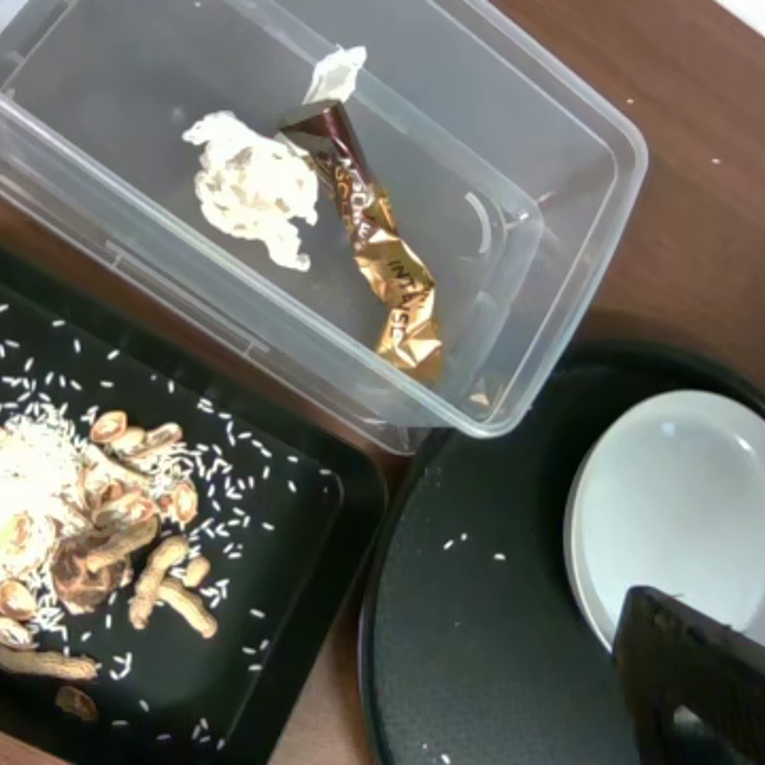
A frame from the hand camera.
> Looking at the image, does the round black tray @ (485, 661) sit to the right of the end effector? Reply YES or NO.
YES
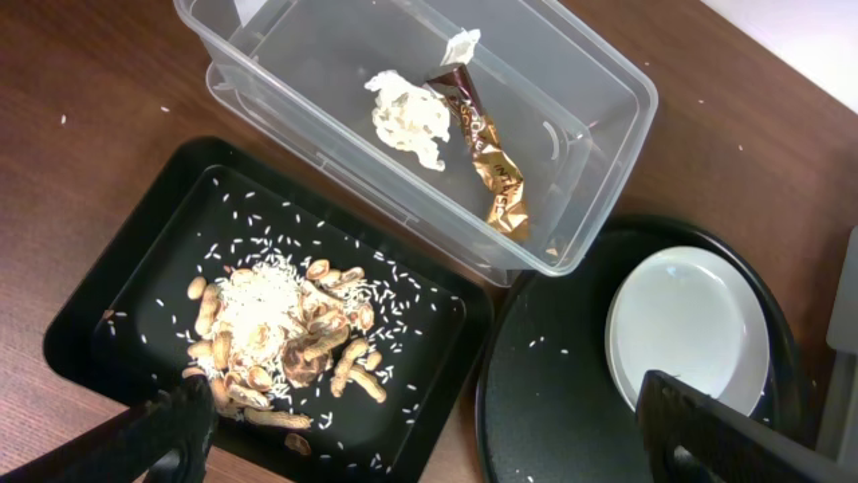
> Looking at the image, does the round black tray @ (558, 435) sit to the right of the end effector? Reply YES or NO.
YES
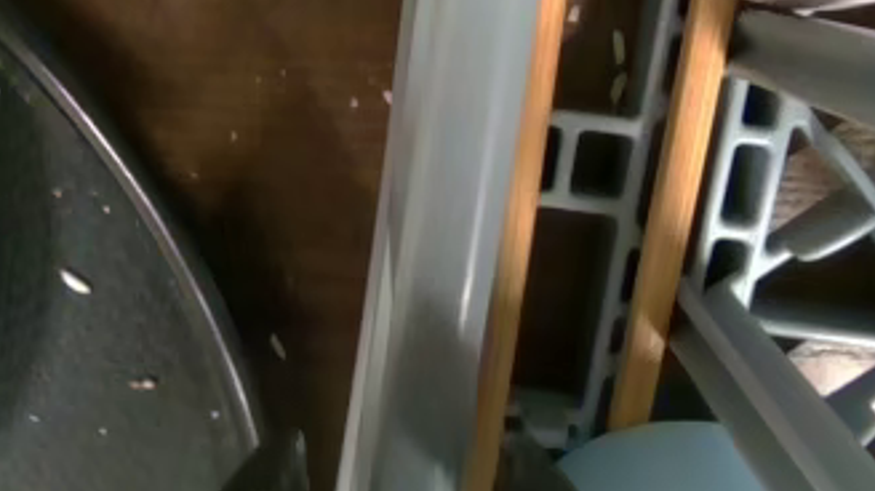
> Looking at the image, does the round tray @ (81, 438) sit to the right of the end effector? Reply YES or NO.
NO
